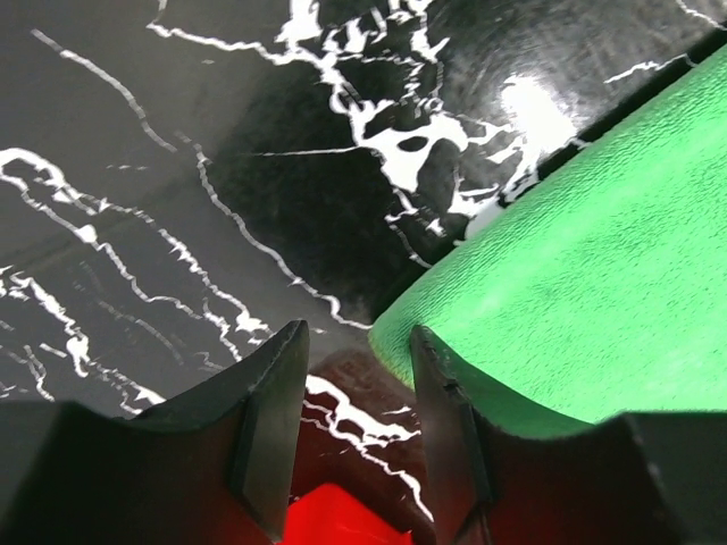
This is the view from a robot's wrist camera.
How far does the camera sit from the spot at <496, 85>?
approximately 13.2 cm

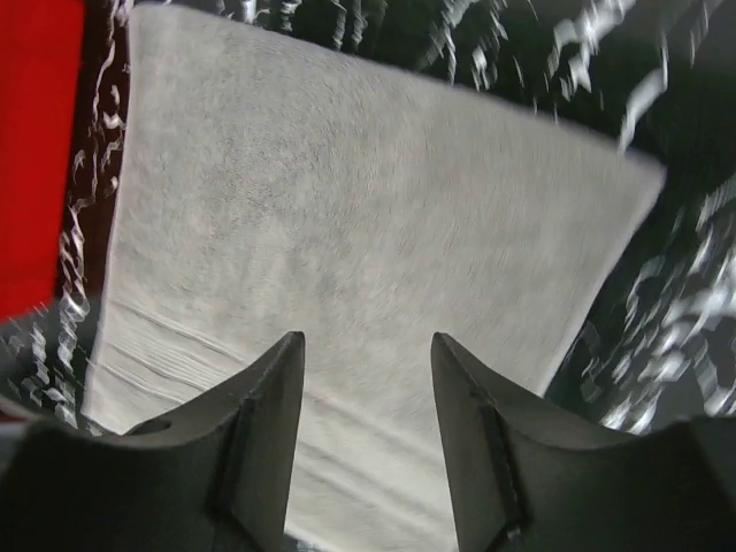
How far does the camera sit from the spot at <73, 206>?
approximately 38.4 cm

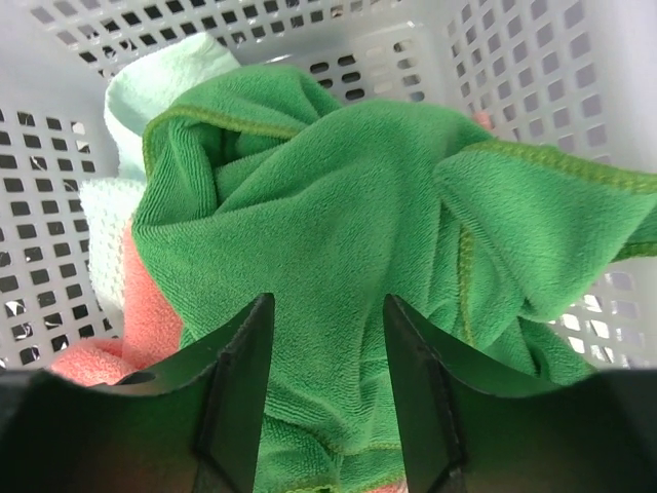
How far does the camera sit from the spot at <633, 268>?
approximately 14.3 cm

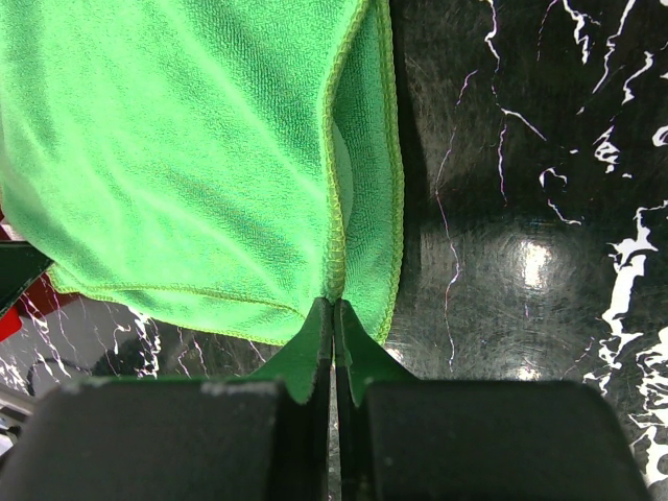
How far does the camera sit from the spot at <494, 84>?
approximately 13.3 cm

